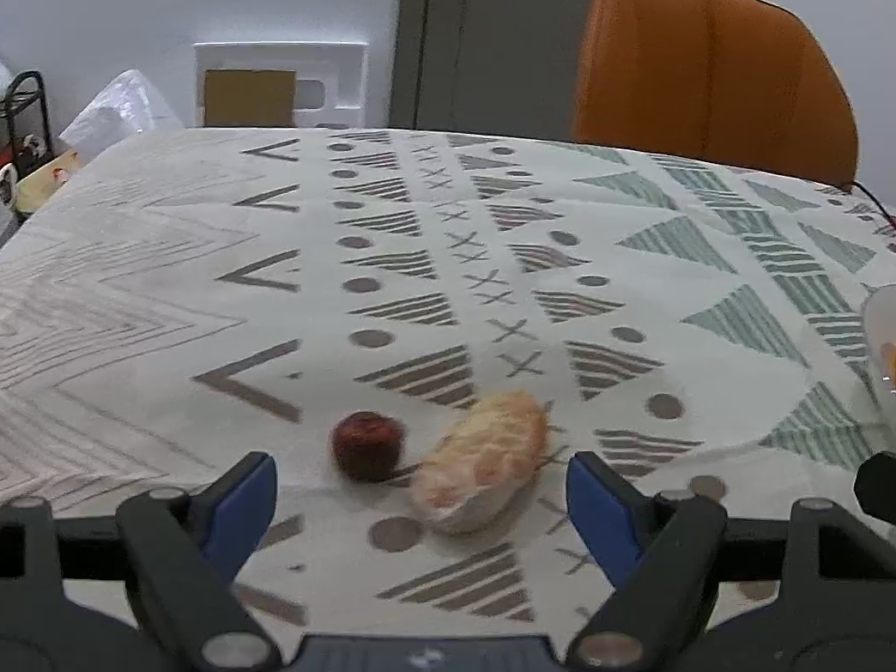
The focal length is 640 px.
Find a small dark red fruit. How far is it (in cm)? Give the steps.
Position in the image: (367, 444)
Edge pixels: (330, 447), (403, 447)
Size in the image = 403 − 330 = 73 px
Real size ≈ 2.5 cm
Distance = focal length × real size / size in the image = 640 × 2.5 / 73 = 21.9 cm
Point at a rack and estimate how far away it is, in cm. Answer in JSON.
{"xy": [33, 96], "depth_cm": 142.6}
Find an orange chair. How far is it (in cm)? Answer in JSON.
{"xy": [714, 75], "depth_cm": 76.3}
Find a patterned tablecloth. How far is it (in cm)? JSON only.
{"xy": [277, 288], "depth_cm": 30.5}
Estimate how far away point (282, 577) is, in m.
0.186
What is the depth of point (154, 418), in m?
0.229
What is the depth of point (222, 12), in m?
1.463
